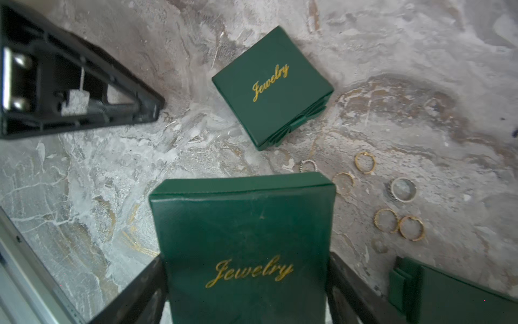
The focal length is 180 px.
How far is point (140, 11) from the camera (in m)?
0.263
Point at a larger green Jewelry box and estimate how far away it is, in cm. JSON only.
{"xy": [276, 92], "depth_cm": 17.1}
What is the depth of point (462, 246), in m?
0.157
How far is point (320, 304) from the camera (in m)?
0.089
